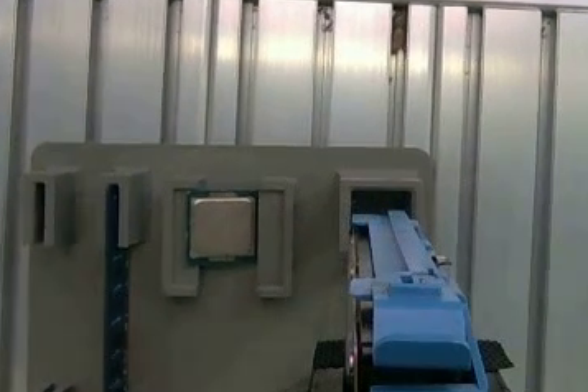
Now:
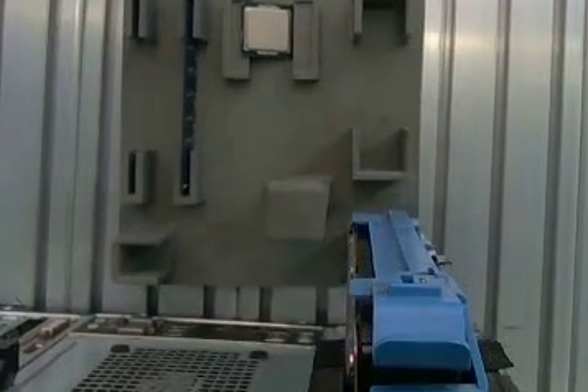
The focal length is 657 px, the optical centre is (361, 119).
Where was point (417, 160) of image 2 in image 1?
out of view
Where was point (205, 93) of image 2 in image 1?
[139, 309]
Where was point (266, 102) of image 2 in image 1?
[221, 321]
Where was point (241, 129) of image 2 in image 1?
[188, 357]
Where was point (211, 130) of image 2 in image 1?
[148, 359]
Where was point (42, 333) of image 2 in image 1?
out of view
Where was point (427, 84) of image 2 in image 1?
hidden
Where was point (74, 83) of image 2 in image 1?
out of view
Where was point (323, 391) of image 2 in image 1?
on the gripper
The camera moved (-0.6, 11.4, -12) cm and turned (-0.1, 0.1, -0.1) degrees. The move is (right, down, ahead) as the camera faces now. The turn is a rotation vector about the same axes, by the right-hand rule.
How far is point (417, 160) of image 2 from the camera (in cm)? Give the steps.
In image 1: out of view, so can't triangulate
Estimated depth ≈ 46.0 cm
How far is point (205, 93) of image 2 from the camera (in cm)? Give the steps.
In image 1: (139, 309)
Lens distortion: small
With the camera's turn undone = (139, 309) rotated by (0.1, -0.1, 0.1) degrees = (138, 307)
Disparity in y = 307 - 93 = 214 px
Pixels from centre = 307 - 119 = 188 px
Depth = (focal length · move down - pixels from centre · move ahead) / disparity = (657 · 11.4 - 188 · (-12)) / 214 = (7489.8 - (-2256)) / 214 = 9745.8 / 214 = 45.5 cm
